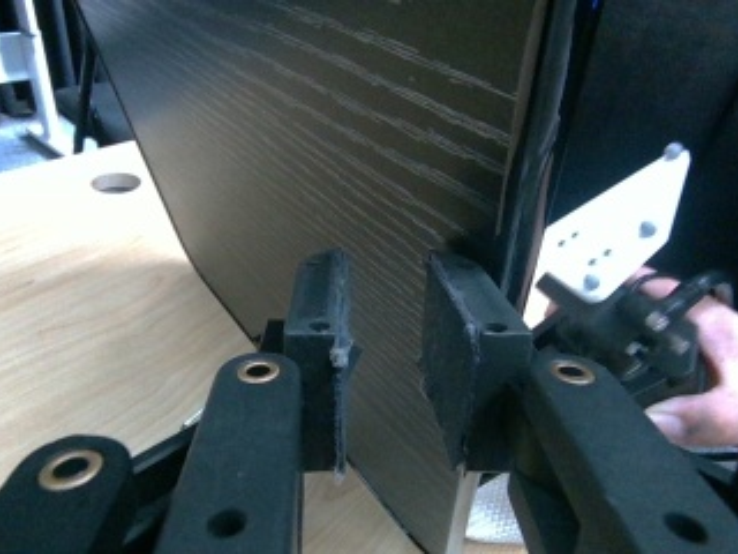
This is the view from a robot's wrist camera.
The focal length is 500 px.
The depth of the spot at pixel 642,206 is 8.0 inches.
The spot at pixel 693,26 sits 40.0 inches from the camera.
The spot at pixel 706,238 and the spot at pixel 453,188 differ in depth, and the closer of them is the spot at pixel 453,188.
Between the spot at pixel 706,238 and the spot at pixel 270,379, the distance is 51.6 inches.
